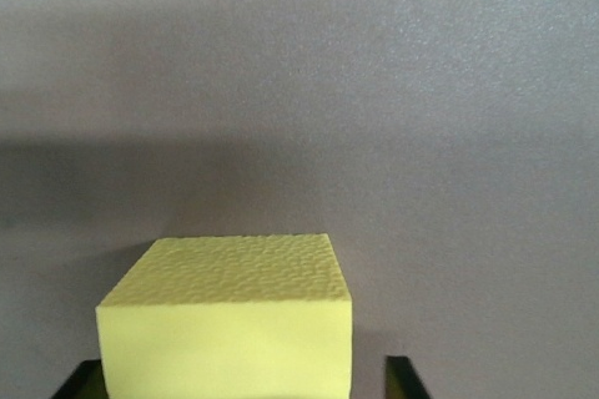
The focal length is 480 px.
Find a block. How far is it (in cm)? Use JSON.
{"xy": [224, 331], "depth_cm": 11.2}
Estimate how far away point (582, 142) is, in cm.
16.6
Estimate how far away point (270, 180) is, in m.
0.17
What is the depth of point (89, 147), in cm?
16.4
